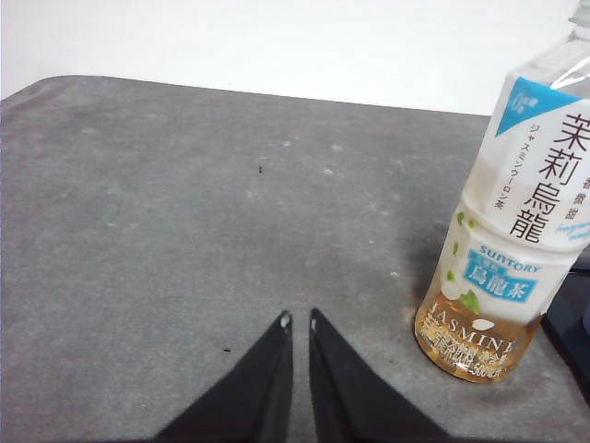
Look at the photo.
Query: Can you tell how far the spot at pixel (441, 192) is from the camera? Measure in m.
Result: About 0.469m.
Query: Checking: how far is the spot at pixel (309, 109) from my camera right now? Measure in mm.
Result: About 661mm.
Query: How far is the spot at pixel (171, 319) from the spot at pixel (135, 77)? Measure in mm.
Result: About 519mm.
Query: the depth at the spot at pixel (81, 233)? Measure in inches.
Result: About 13.4in.
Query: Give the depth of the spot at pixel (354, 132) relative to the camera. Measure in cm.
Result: About 59.5cm.
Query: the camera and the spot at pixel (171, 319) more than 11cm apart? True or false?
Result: True.
